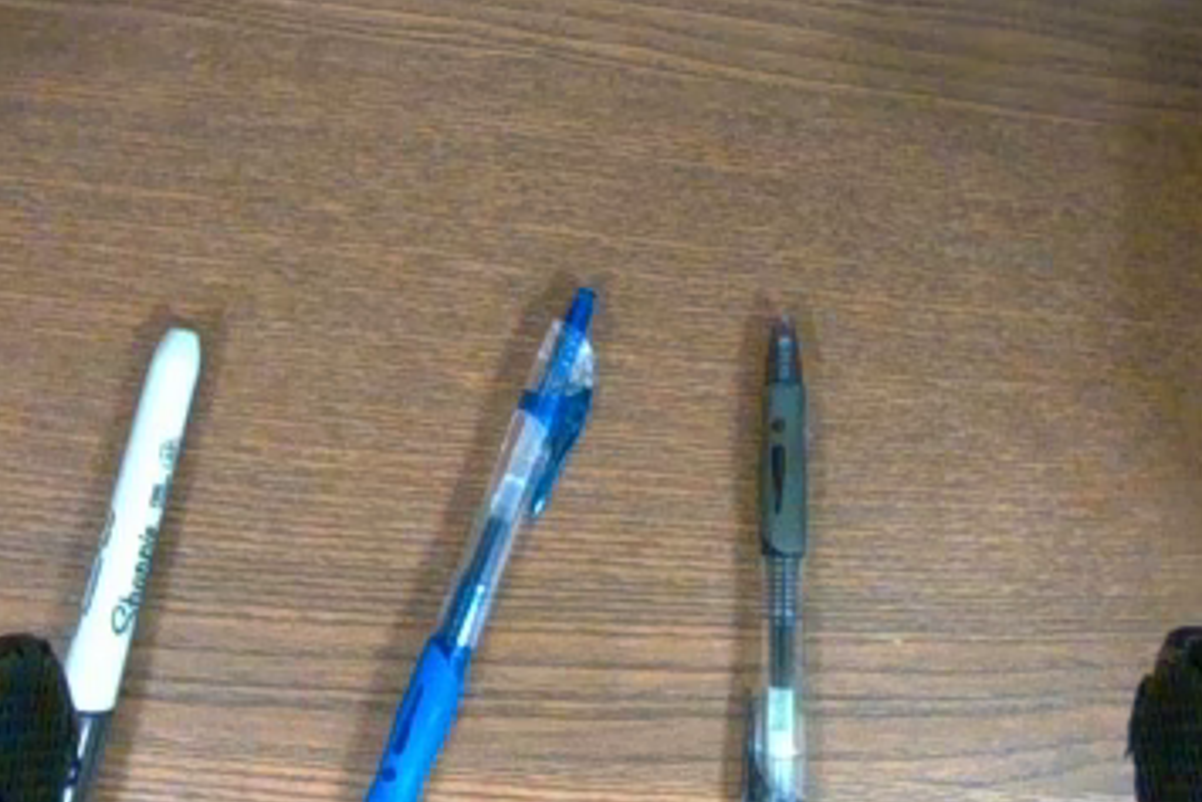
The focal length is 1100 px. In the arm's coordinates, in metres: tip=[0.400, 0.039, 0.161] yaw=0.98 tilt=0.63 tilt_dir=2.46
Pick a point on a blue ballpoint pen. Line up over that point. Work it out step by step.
Blue ballpoint pen: at (479, 590)
Going straight down, the gripper lands at: (569, 564)
Error right in the picture ~ -0.021 m
Error up in the picture ~ -0.006 m
Picture right, in the arm's axes = (cos(yaw), sin(yaw)) = (cos(0.98), sin(0.98)) = (0.557, 0.830)
Picture up, in the arm's axes = (-sin(yaw), cos(yaw)) = (-0.830, 0.557)
Move = error right * picture right + error up * picture up = -0.021 * (0.557, 0.830) + (-0.006) * (-0.830, 0.557) = (-0.007, -0.021) m
Goal = tip + move = (0.400, 0.039) + (-0.007, -0.021) = (0.393, 0.018) m
Length of the move = sqrt((-0.007)**2 + (-0.021)**2) = 0.022 m
Lined up already (within 0.02 m)? 0.022 >= 0.02, so no
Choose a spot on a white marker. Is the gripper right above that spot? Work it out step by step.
White marker: at (137, 522)
Going straight down, the gripper lands at: (569, 564)
Error right in the picture ~ -0.098 m
Error up in the picture ~ 0.009 m
Picture right, in the arm's axes = (cos(yaw), sin(yaw)) = (cos(0.98), sin(0.98)) = (0.557, 0.830)
Picture up, in the arm's axes = (-sin(yaw), cos(yaw)) = (-0.830, 0.557)
Move = error right * picture right + error up * picture up = -0.098 * (0.557, 0.830) + 0.009 * (-0.830, 0.557) = (-0.062, -0.076) m
Goal = tip + move = (0.400, 0.039) + (-0.062, -0.076) = (0.338, -0.037) m
Length of the move = sqrt((-0.062)**2 + (-0.076)**2) = 0.098 m
Lined up (within 0.02 m)? 0.098 >= 0.02, so no
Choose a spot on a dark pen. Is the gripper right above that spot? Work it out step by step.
Dark pen: at (773, 607)
Going straight down, the gripper lands at: (569, 564)
Error right in the picture ~ 0.049 m
Error up in the picture ~ -0.010 m
Picture right, in the arm's axes = (cos(yaw), sin(yaw)) = (cos(0.98), sin(0.98)) = (0.557, 0.830)
Picture up, in the arm's axes = (-sin(yaw), cos(yaw)) = (-0.830, 0.557)
Move = error right * picture right + error up * picture up = 0.049 * (0.557, 0.830) + (-0.010) * (-0.830, 0.557) = (0.036, 0.035) m
Goal = tip + move = (0.400, 0.039) + (0.036, 0.035) = (0.436, 0.074) m
Length of the move = sqrt(0.036**2 + 0.035**2) = 0.050 m
Lined up (within 0.02 m)? 0.050 >= 0.02, so no
